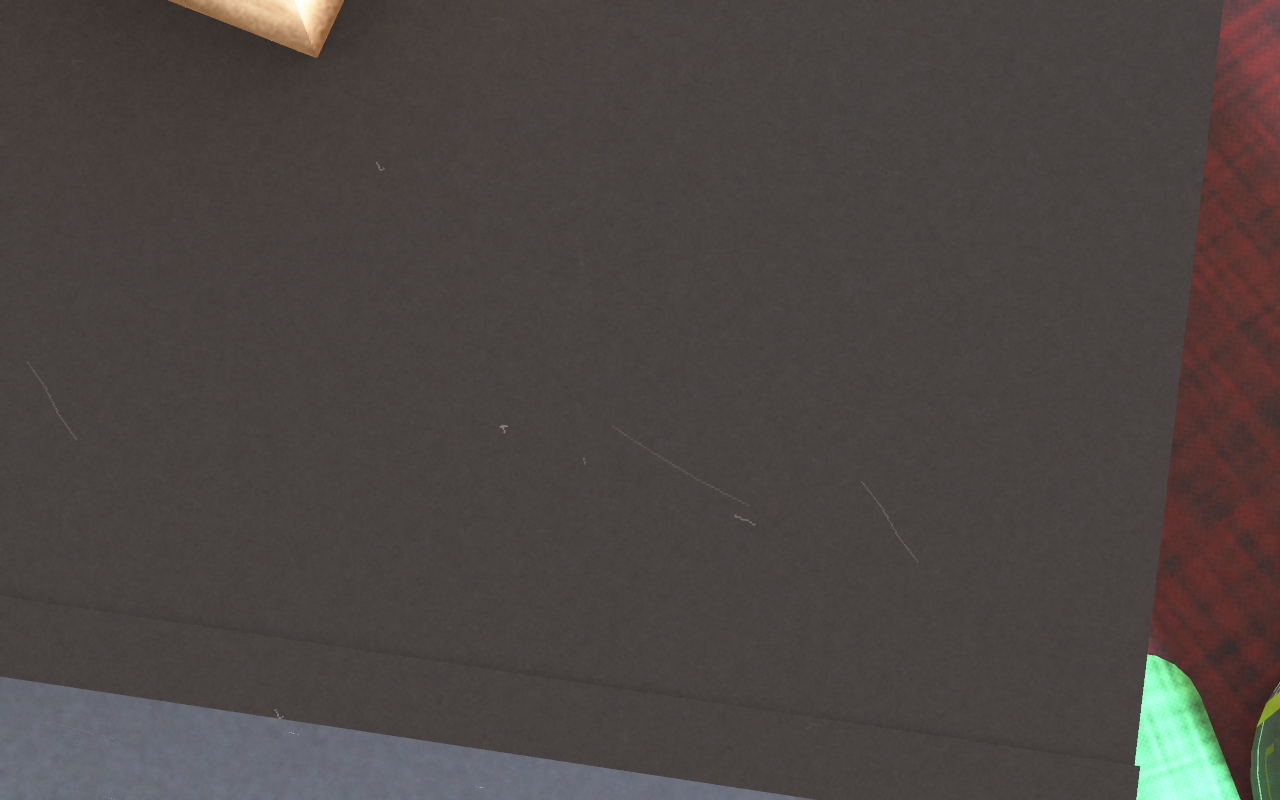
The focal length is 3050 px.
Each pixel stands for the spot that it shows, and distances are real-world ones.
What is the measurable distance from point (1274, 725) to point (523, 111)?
1.667 ft

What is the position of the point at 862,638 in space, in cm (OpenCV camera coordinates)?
(2.2, 2.4, 30.2)

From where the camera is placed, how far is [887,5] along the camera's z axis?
317 mm

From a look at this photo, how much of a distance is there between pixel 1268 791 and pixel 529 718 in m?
0.520

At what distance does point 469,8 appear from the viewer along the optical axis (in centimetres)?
31.9

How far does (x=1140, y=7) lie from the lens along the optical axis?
0.316 m

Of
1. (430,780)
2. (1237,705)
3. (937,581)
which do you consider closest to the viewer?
(937,581)

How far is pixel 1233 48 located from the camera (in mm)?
865

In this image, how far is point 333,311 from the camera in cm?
31.1

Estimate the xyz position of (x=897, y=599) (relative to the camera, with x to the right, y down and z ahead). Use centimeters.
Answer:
(2.6, 2.0, 30.2)

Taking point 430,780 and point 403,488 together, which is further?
point 430,780

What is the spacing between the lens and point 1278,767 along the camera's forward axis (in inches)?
30.25

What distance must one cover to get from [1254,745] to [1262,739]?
0.013 metres

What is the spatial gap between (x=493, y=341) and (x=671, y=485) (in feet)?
0.077

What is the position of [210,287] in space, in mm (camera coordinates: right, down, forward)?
(-44, -12, 313)

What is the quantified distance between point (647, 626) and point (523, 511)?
0.017 meters

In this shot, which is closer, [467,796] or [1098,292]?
[1098,292]

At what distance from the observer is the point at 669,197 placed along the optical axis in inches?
12.33

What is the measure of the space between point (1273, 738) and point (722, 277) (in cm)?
50.0

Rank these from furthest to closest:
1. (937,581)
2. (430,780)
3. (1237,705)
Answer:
1. (1237,705)
2. (430,780)
3. (937,581)

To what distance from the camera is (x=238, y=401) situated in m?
0.310

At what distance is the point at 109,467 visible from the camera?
308 millimetres

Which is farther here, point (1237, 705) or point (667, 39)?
point (1237, 705)
